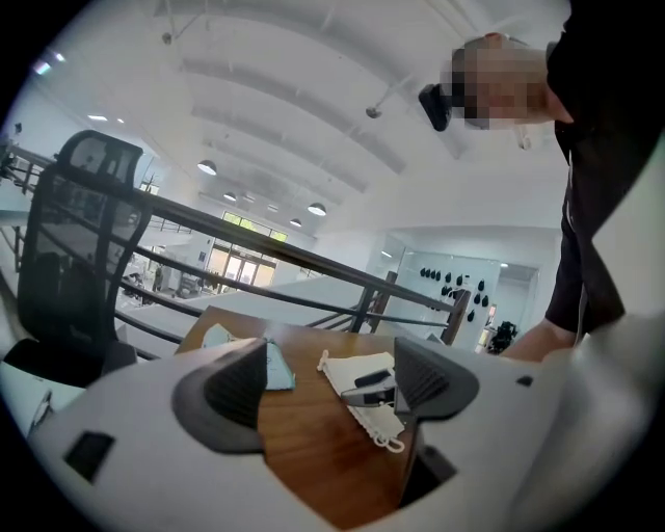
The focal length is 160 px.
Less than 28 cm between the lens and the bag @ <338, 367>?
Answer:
nope
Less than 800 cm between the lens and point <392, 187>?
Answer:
yep
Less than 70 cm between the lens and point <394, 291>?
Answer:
nope
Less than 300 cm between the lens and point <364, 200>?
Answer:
nope
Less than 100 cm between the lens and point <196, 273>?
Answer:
yep
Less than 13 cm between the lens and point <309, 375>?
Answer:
nope
